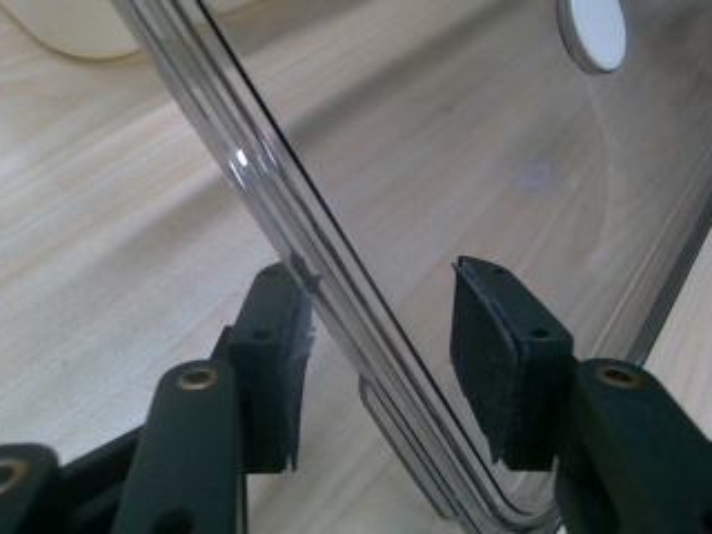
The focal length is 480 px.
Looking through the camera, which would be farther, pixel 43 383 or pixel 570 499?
pixel 43 383

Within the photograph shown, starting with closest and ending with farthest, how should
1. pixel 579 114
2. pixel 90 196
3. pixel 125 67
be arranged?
pixel 90 196 < pixel 125 67 < pixel 579 114

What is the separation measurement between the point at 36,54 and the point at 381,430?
0.598 ft

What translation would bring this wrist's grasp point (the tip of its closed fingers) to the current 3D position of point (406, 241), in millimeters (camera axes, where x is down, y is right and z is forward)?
(-17, 13, 61)

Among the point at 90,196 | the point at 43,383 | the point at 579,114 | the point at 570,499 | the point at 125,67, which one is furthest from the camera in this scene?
the point at 579,114

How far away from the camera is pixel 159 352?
13.4 centimetres

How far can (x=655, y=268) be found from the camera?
0.20 metres

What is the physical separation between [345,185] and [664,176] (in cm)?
15.6

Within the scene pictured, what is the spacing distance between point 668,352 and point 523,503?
0.292 ft

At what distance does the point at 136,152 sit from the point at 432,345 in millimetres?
120

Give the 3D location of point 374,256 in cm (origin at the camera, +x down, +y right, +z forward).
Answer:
(-0.3, 0.6, 16.8)

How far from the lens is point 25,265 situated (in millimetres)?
136

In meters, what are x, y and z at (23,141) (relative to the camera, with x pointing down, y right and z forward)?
(-0.042, -0.111, 0.155)

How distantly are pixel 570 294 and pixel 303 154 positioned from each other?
0.368 ft

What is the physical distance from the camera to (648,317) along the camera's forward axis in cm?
18.6

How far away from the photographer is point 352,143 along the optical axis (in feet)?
0.63

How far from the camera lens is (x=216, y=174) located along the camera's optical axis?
0.552ft

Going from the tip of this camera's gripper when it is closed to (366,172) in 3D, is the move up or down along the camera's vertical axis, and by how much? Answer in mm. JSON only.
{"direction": "up", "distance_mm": 44}

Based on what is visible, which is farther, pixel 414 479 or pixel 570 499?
pixel 414 479

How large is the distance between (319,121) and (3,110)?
11.1 cm

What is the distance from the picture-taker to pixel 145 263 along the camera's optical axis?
14.6cm

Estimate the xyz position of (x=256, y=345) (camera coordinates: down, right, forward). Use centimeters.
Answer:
(1.2, -1.5, 7.2)

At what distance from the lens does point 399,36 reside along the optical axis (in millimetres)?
232

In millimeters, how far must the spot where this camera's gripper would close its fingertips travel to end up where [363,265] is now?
51

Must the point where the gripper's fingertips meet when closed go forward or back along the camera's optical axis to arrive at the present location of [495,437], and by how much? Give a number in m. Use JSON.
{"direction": "back", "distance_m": 0.031}

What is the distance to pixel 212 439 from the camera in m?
0.06

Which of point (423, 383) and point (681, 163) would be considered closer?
point (423, 383)
